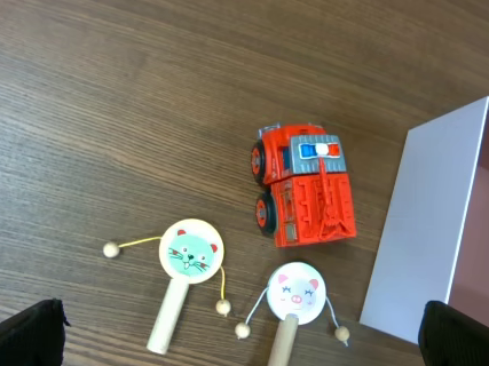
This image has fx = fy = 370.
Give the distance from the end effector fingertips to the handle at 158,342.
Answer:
19.5 centimeters.
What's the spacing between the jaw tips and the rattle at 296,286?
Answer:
21.8 centimeters.
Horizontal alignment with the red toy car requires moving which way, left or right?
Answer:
Right.
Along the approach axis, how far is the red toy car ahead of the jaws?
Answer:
15.1 centimeters.
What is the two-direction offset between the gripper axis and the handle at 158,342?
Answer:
Left: 6.1 centimeters, then down: 14.3 centimeters.
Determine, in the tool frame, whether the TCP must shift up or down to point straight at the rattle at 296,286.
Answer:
Down.
